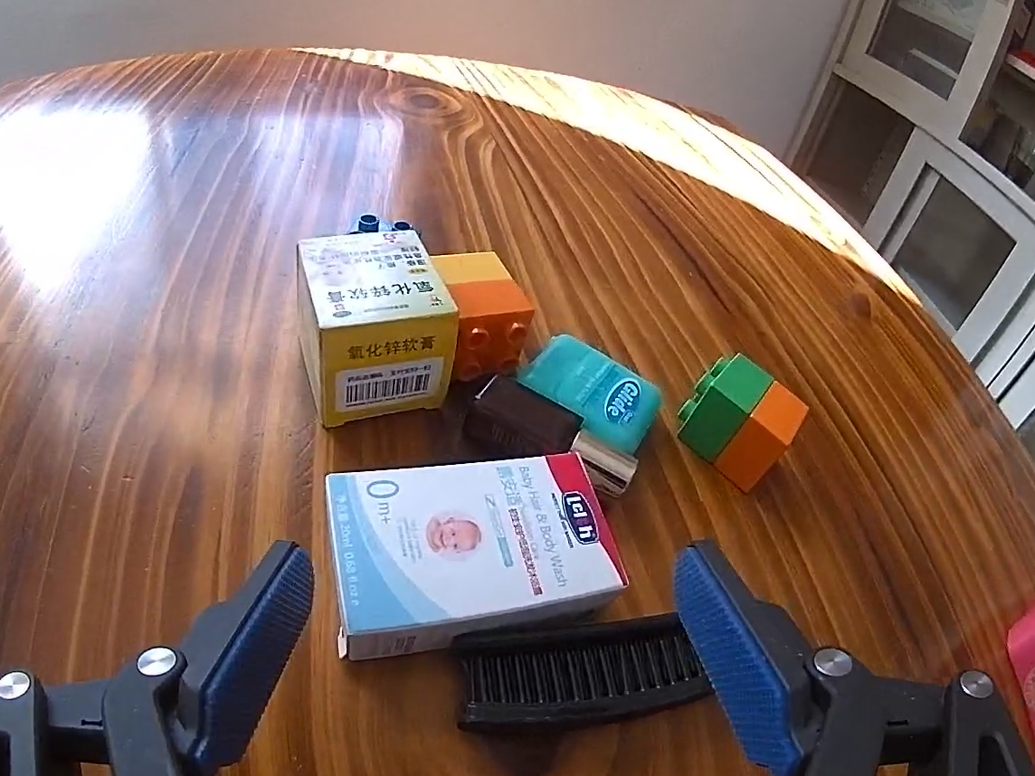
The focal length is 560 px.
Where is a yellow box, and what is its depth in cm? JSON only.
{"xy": [377, 347], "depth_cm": 16.5}
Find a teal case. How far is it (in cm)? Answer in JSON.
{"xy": [594, 392], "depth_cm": 19.8}
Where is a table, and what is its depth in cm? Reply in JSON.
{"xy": [92, 383], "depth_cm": 17.4}
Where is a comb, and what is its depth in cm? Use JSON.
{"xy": [581, 668], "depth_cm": 13.3}
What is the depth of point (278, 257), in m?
0.244
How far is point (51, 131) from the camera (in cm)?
31.6
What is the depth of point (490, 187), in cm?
33.1
